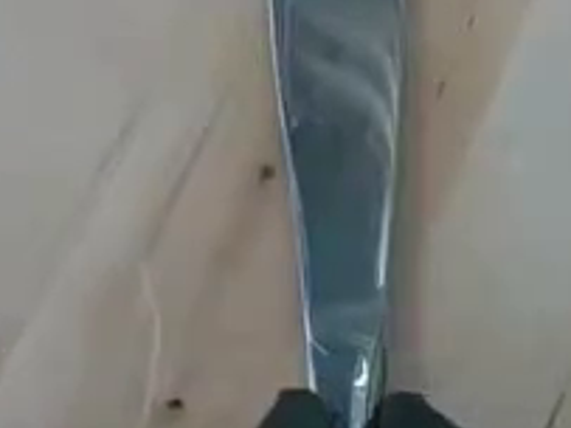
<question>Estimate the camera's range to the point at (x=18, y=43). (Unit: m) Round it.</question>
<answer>0.12 metres.</answer>
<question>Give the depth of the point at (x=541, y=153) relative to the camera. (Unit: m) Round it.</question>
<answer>It's roughly 0.11 metres from the lens.</answer>
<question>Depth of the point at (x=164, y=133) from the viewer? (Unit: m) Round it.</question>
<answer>Estimated at 0.11 metres.</answer>
